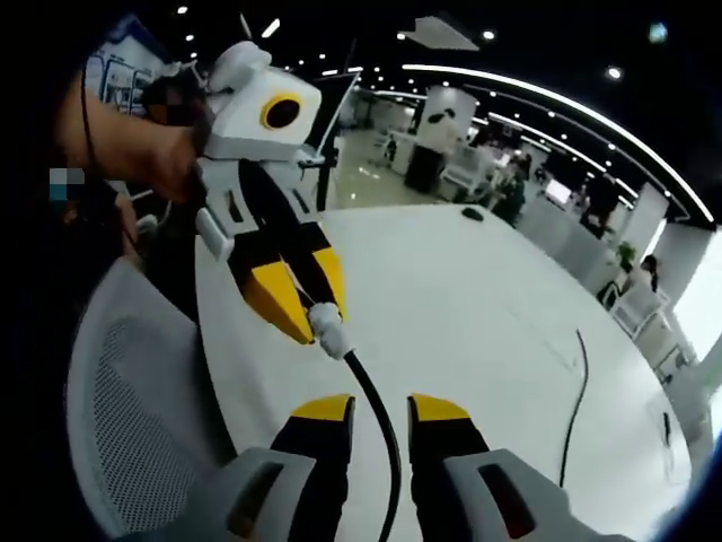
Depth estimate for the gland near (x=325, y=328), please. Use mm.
125 millimeters from the camera.
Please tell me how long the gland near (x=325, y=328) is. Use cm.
Somewhere around 3.4 centimeters.
